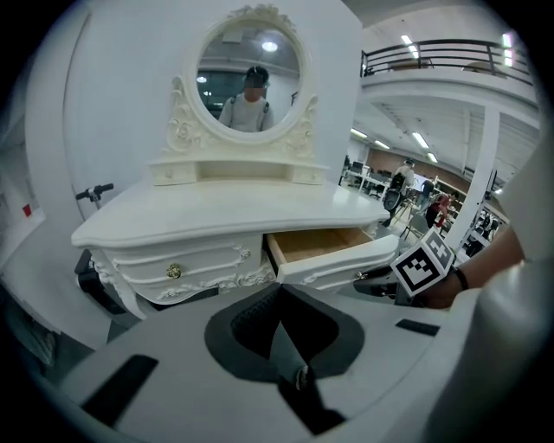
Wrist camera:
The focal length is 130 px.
What's the depth to pixel (324,141)?
65.1 centimeters.
is pixel (188,281) behind pixel (360,139) depth-wise
Return a boolean.
False
40 centimeters — is pixel (235,175) closer than that to the camera? Return a boolean.
False
Measured from the camera, is pixel (281,188) farther than pixel (270,206)? Return a boolean.
True
